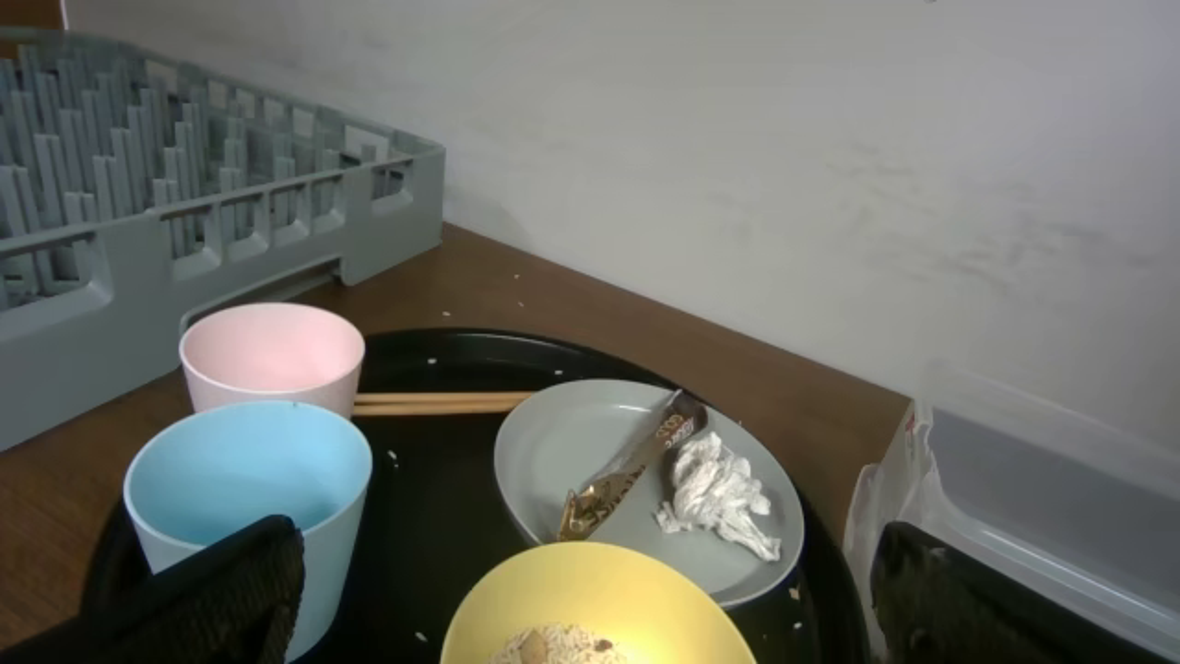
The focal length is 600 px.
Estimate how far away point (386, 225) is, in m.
0.548
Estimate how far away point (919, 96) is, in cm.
50.7
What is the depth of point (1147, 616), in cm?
36.5
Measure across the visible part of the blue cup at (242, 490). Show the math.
True size ≈ 8.2 cm
Edges: (158, 435), (348, 561)
Apparent size = √((348 - 158)² + (561 - 435)²) = 228 px
